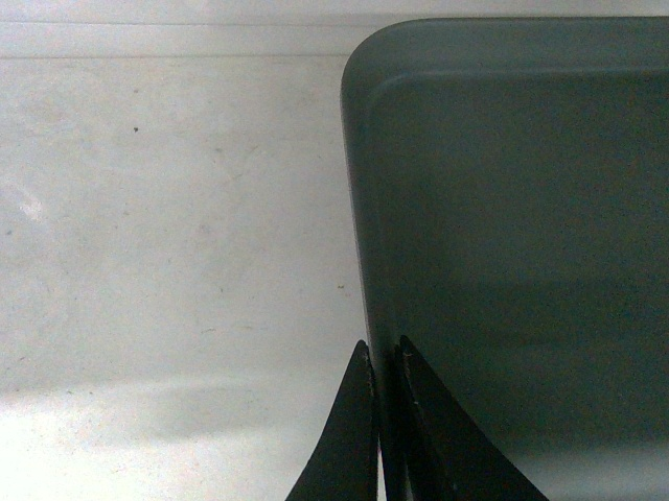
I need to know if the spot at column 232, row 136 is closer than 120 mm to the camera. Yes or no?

No.

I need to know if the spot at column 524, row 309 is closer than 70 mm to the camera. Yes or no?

No.

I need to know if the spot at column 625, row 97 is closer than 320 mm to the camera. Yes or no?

Yes.

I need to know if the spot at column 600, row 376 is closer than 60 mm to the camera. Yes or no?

No.

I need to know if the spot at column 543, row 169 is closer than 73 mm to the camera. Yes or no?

No.

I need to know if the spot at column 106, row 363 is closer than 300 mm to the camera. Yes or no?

Yes.

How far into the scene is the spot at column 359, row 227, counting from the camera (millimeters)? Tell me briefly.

121 mm from the camera.

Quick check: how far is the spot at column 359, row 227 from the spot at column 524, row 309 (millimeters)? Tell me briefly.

I'd say 50 mm.

